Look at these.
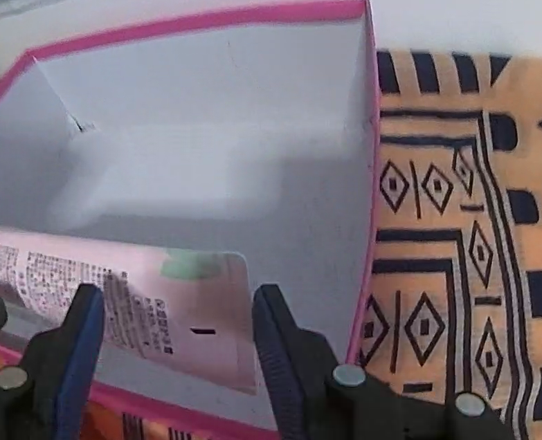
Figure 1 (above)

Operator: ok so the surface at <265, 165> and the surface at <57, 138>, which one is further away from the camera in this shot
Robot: The surface at <57, 138>
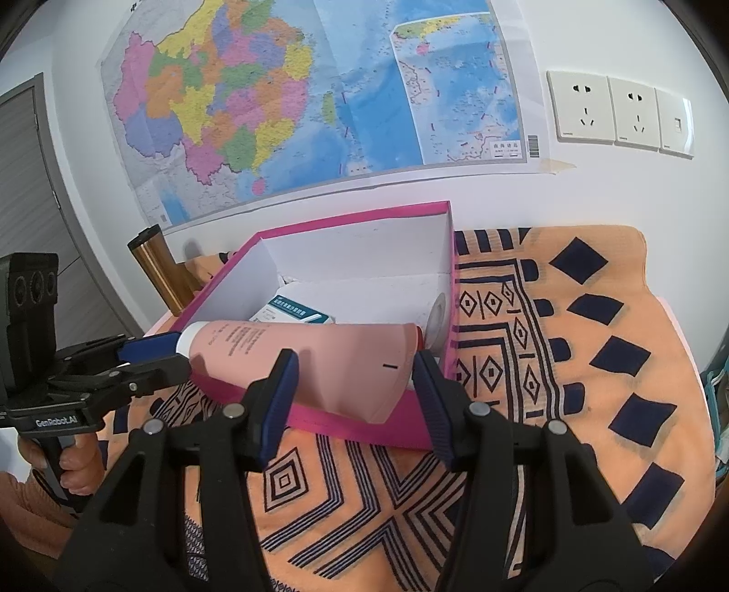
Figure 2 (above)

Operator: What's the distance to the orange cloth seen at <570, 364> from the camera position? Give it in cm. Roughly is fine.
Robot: 20 cm
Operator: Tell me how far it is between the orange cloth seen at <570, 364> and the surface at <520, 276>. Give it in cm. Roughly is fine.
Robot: 14 cm
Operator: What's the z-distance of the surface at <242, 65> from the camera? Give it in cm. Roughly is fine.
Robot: 30 cm
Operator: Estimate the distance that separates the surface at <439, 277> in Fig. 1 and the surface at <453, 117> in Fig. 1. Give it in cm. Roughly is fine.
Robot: 12 cm
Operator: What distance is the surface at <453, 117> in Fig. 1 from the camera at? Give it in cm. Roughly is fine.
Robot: 28 cm
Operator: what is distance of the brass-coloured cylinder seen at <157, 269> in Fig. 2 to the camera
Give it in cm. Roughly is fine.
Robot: 47 cm
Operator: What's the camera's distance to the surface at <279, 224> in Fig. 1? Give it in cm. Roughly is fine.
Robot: 28 cm
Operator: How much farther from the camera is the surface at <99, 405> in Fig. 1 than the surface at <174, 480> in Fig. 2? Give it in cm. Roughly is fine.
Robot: 17 cm
